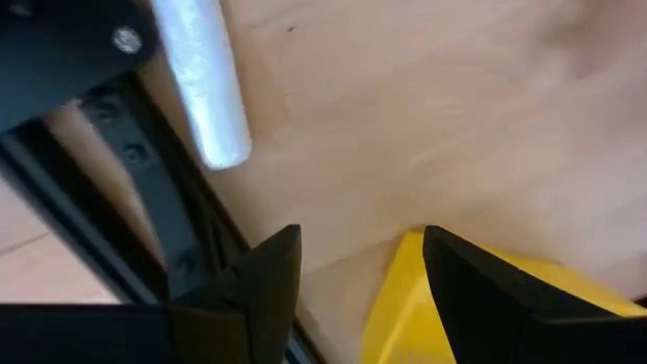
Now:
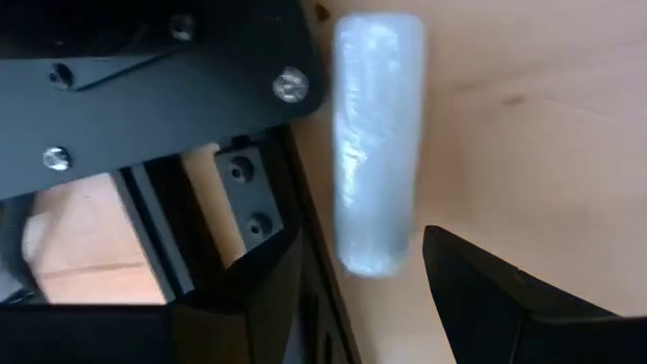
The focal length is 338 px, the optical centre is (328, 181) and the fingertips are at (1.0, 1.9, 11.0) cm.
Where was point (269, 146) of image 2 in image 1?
[125, 90]
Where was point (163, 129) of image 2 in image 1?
[23, 95]
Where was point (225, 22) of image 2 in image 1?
out of view
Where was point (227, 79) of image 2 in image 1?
[72, 44]
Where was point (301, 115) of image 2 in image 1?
[140, 62]
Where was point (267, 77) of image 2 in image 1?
[105, 35]
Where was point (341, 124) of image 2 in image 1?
[175, 63]
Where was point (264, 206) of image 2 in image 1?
[134, 137]
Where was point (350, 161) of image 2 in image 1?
[190, 90]
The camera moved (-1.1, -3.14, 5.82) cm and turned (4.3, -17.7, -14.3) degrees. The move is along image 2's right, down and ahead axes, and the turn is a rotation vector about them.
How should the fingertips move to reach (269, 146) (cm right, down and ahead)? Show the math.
Match in image 1: (125, 90)
Lens distortion: small
Corrected for the turn = (125, 90) rotated by (-4.3, 17.7, 14.3) degrees = (271, 96)
Disparity in y = 96 - 146 = -50 px
Pixels from centre = 96 - 181 = -85 px
Depth = (focal length * move down - pixels from centre * move ahead) / disparity = (338 * (-3.14) - (-85) * 5.82) / (-50) = (-1061.32 - (-494.7)) / (-50) = -566.62 / (-50) = 11.3 cm
Right of the camera = (x - centre x) * depth / focal length = (269 - 328) * 11.3 / 338 = -2.0 cm
Down from the camera = (y - centre y) * depth / focal length = (146 - 181) * 11.3 / 338 = -1.2 cm
From the fingertips = (right, down, depth) - fingertips = (-2.0, -1.2, 11.3) - (1.0, 1.9, 11.0) = (-3.0, -3.1, 0.3) cm
Is that point where the fingertips would close? no
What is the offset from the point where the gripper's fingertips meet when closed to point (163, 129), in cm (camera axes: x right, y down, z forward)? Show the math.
Match in image 1: (23, 95)
Lens distortion: small
Corrected for the turn = (23, 95) rotated by (-4.3, 17.7, 14.3) degrees = (198, 87)
Disparity in y = 87 - 129 = -42 px
Pixels from centre = 87 - 181 = -94 px
Depth = (focal length * move down - pixels from centre * move ahead) / disparity = (338 * (-3.14) - (-94) * 5.82) / (-42) = (-1061.32 - (-547.08)) / (-42) = -514.24 / (-42) = 12.2 cm
Right of the camera = (x - centre x) * depth / focal length = (163 - 328) * 12.2 / 338 = -6.0 cm
Down from the camera = (y - centre y) * depth / focal length = (129 - 181) * 12.2 / 338 = -1.9 cm
From the fingertips = (right, down, depth) - fingertips = (-6.0, -1.9, 12.2) - (1.0, 1.9, 11.0) = (-7.0, -3.8, 1.2) cm
Is that point where the fingertips would close? no
